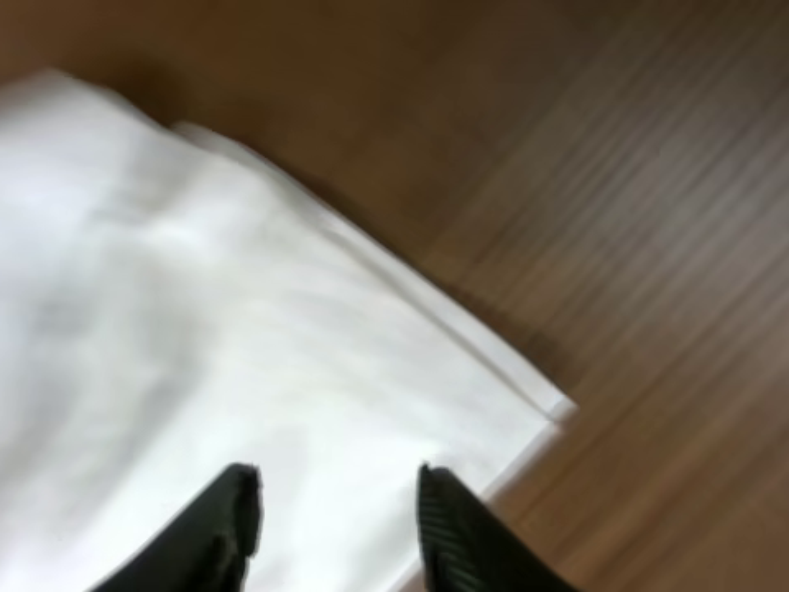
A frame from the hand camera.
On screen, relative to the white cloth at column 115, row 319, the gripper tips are lower.
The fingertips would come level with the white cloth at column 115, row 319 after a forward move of 7 centimetres.
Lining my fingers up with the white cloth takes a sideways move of 7 centimetres left.
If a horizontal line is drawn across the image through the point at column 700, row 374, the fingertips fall below it.
